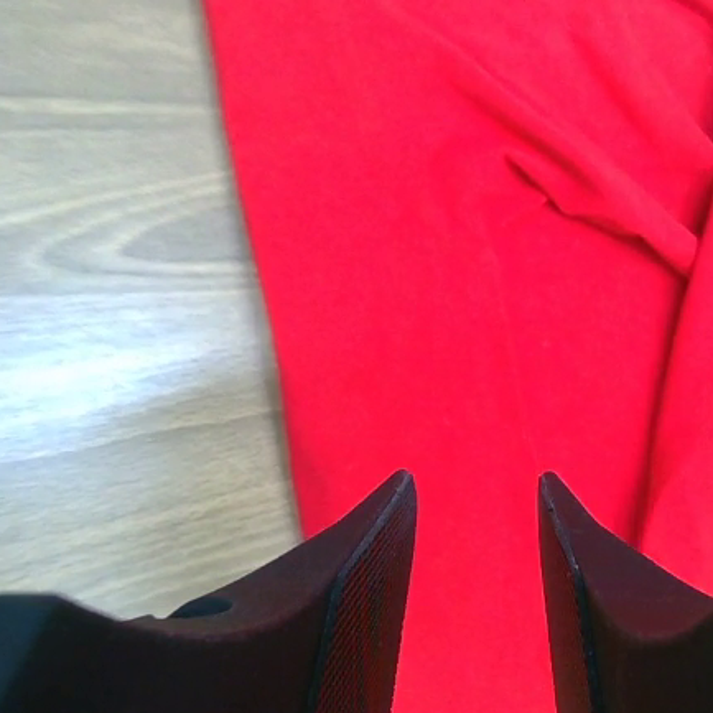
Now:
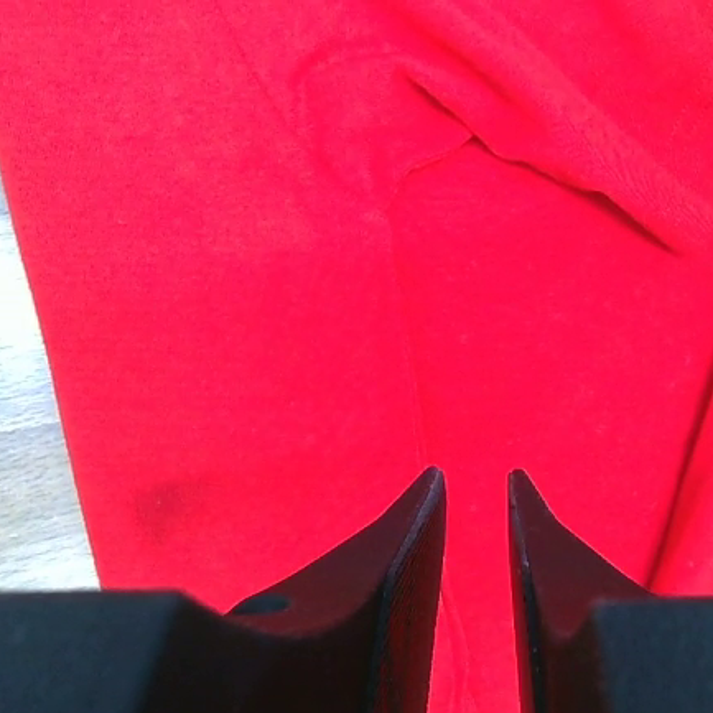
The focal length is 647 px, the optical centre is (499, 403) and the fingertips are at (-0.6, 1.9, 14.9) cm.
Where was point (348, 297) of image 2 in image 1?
[473, 316]
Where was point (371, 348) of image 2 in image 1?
[488, 352]
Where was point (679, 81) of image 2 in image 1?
[677, 158]
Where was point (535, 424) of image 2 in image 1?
[595, 405]
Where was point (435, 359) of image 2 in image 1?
[529, 359]
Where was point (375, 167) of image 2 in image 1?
[488, 222]
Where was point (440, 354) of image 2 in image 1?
[532, 356]
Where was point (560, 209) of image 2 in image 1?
[604, 248]
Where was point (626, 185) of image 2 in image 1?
[655, 231]
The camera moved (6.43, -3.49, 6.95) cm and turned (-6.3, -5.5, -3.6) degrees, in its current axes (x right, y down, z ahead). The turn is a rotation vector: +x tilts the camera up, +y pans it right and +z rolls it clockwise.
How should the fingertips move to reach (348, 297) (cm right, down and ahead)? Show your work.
Same point in image 1: (473, 316)
Lens distortion: small
Corrected for the turn = (473, 316) rotated by (6.3, 5.5, 3.6) degrees = (543, 242)
Shift in x = 543 − 348 = 195 px
Pixels from centre = 543 − 499 = 44 px
Depth = (focal length × move right − pixels from centre × move ahead) ÷ shift = (647 × 6.43 − 44 × 6.95) ÷ 195 = (4160.21 − 305.8) ÷ 195 = 3854.41 ÷ 195 = 19.8 cm
Right of the camera = (x − centre x) × depth ÷ focal length = (348 − 499) × 19.8 ÷ 647 = -4.6 cm
Down from the camera = (y − centre y) × depth ÷ focal length = (297 − 403) × 19.8 ÷ 647 = -3.2 cm
From the fingertips = (right, down, depth) − fingertips = (-4.6, -3.2, 19.8) − (-0.6, 1.9, 14.9) = (-4.0, -5.1, 4.9) cm
Between the fingers? no
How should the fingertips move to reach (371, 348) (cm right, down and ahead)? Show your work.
Same point in image 1: (488, 352)
Lens distortion: small
Corrected for the turn = (488, 352) rotated by (6.3, 5.5, 3.6) degrees = (556, 281)
Shift in x = 556 − 371 = 185 px
Pixels from centre = 556 − 499 = 57 px
Depth = (focal length × move right − pixels from centre × move ahead) ÷ shift = (647 × 6.43 − 57 × 6.95) ÷ 185 = (4160.21 − 396.15) ÷ 185 = 3764.06 ÷ 185 = 20.3 cm
Right of the camera = (x − centre x) × depth ÷ focal length = (371 − 499) × 20.3 ÷ 647 = -4.0 cm
Down from the camera = (y − centre y) × depth ÷ focal length = (348 − 403) × 20.3 ÷ 647 = -1.7 cm
From the fingertips = (right, down, depth) − fingertips = (-4.0, -1.7, 20.3) − (-0.6, 1.9, 14.9) = (-3.4, -3.6, 5.4) cm
Between the fingers? no
